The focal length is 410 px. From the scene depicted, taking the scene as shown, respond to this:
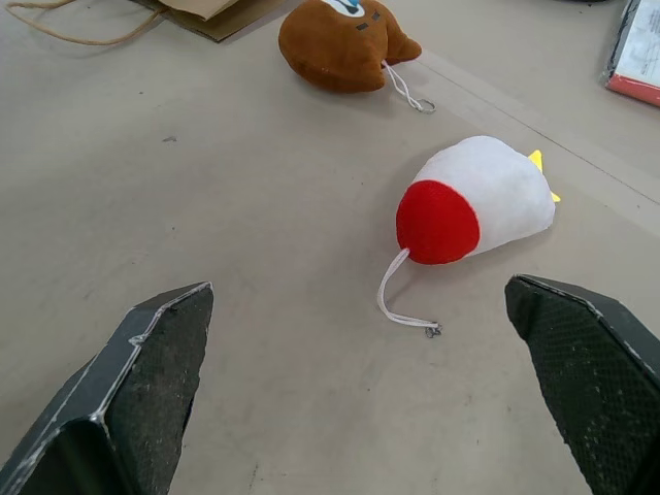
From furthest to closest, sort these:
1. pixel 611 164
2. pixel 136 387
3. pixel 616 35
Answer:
pixel 616 35, pixel 611 164, pixel 136 387

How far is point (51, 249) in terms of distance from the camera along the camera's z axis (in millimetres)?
212

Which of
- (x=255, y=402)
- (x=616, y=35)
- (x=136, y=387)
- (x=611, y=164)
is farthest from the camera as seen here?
(x=616, y=35)

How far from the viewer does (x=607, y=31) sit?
1.352 feet

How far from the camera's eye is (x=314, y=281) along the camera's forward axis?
0.217 metres

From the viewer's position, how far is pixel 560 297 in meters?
0.082

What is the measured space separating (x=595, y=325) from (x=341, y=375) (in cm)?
13.5

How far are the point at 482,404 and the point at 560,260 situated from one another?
4.18 inches

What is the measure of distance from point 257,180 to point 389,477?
0.575 feet

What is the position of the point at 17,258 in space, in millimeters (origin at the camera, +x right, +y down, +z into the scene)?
(-159, 5, 207)

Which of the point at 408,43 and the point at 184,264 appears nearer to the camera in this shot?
the point at 184,264

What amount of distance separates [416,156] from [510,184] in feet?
0.269

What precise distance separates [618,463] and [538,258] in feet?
0.632

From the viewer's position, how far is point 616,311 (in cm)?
7.2

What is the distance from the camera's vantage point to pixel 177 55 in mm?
315

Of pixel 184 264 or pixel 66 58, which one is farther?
pixel 66 58

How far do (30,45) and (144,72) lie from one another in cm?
9.1

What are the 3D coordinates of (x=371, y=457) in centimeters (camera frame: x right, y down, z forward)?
(2.0, 9.0, 17.3)

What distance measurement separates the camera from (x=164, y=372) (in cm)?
7.3

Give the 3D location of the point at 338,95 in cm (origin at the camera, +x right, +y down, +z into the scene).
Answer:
(1.0, -11.6, 30.8)

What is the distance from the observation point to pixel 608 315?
0.071 metres

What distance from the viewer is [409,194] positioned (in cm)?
21.8

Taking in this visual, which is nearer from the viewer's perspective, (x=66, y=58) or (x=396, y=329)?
(x=396, y=329)
